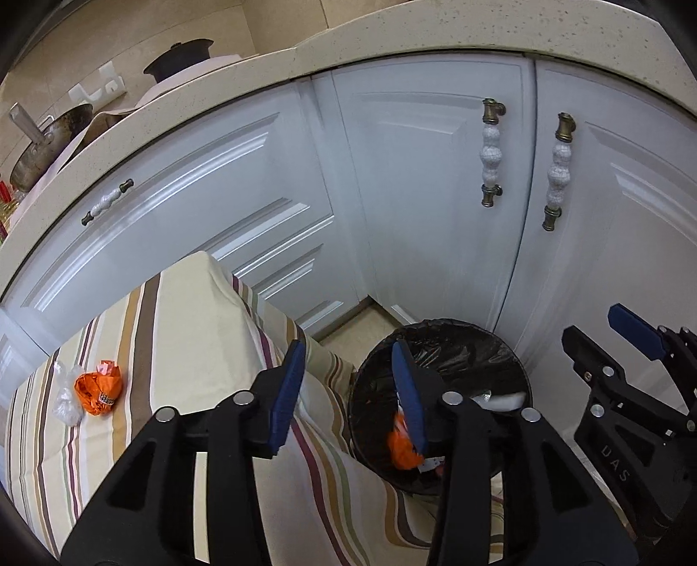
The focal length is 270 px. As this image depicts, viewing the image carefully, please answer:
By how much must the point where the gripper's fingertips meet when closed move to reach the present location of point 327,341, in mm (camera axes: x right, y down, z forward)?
(-71, 155, 702)

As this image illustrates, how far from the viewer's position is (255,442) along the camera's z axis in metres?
0.062

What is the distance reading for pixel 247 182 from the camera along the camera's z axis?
1.450 feet

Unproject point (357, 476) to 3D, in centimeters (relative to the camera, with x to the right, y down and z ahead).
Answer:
(0.7, 16.9, 18.9)

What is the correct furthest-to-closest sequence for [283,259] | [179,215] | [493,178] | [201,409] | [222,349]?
[283,259]
[179,215]
[493,178]
[222,349]
[201,409]

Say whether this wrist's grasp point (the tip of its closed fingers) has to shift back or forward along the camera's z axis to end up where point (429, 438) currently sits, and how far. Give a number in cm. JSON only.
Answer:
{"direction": "back", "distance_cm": 6.7}

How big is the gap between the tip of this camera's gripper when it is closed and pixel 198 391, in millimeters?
116

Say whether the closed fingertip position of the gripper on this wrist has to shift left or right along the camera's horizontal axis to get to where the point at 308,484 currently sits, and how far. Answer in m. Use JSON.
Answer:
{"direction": "left", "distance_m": 0.026}

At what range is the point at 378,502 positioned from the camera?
0.638 feet

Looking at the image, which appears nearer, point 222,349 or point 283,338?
point 222,349

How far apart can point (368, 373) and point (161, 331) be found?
295 mm

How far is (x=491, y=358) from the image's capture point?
367 millimetres

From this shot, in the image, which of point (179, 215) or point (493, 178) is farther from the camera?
point (179, 215)

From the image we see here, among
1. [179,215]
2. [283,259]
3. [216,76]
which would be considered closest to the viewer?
[216,76]

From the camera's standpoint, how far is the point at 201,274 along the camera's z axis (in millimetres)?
259

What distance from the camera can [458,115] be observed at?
0.777ft

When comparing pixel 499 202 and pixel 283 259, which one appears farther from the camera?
pixel 283 259

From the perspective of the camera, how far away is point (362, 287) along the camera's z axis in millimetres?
784

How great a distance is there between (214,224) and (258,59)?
1.004 ft

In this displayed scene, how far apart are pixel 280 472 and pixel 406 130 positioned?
1.274 ft

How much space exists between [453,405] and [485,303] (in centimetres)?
35.8

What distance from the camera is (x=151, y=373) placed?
0.173m

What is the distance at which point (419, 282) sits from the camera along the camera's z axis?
52.4cm

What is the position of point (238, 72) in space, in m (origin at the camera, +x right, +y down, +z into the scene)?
(-0.177, -0.333, 0.303)

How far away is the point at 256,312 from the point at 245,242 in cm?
22.4

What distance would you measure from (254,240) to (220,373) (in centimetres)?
39.1

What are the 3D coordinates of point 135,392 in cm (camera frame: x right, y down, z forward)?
(-18.5, 9.5, 16.1)
